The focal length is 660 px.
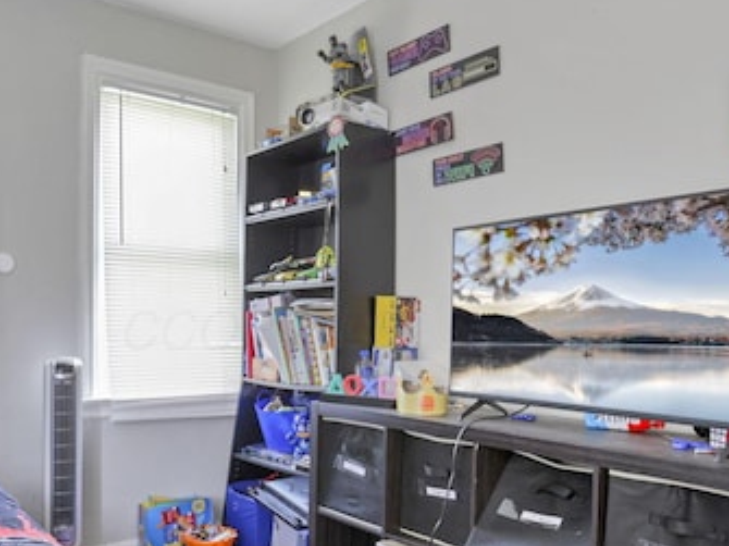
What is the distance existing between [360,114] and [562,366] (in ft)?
4.25

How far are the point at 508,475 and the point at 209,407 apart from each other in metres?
1.53

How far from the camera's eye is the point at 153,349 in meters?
2.77

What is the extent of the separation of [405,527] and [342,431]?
1.24ft

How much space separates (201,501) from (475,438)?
1462mm

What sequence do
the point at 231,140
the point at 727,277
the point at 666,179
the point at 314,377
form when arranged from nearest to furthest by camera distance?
the point at 727,277 < the point at 666,179 < the point at 314,377 < the point at 231,140

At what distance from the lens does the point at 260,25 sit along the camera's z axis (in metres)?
3.04

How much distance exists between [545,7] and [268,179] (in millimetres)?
1324

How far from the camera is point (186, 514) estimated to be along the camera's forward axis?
8.73ft

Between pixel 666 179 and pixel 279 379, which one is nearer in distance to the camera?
pixel 666 179

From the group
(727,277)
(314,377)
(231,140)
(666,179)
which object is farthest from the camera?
(231,140)

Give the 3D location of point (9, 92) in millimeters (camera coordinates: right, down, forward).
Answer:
(-1387, -708, 2468)

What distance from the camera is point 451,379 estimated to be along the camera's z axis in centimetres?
208

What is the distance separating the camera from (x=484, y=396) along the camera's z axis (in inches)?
78.3

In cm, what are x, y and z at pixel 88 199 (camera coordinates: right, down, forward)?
(-115, -31, 263)

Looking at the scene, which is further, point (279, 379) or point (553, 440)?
point (279, 379)

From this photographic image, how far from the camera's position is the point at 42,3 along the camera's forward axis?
8.47 feet

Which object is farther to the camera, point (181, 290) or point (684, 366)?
point (181, 290)

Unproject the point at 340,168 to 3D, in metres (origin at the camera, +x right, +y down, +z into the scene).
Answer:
(-0.10, -0.38, 2.52)

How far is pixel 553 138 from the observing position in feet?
7.25

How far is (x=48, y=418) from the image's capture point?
7.59 ft

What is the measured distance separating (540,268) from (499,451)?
52 centimetres

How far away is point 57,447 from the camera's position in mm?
2317
